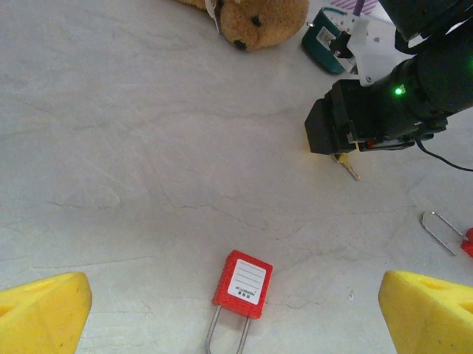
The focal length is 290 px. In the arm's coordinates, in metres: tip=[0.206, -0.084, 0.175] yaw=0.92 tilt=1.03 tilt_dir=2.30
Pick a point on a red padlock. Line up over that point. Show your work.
Red padlock: at (242, 283)
Where the gripper would land: (172, 326)
Gap right in the picture ≈ 0.051 m
Gap up in the picture ≈ 0.032 m
Picture right, in the arm's axes = (cos(yaw), sin(yaw)) = (cos(0.92), sin(0.92)) = (0.606, 0.796)
Picture up, in the arm's axes = (-sin(yaw), cos(yaw)) = (-0.796, 0.606)
Move = gap right × picture right + gap up × picture up = 0.051 × (0.606, 0.796) + 0.032 × (-0.796, 0.606) = (0.005, 0.060) m
Target = tip + move = (0.206, -0.084) + (0.005, 0.060) = (0.211, -0.024) m
Distance to move = √(0.005² + 0.060²) = 0.060 m
Lined up already (within 0.02 m)? 0.060 ≥ 0.02, so no
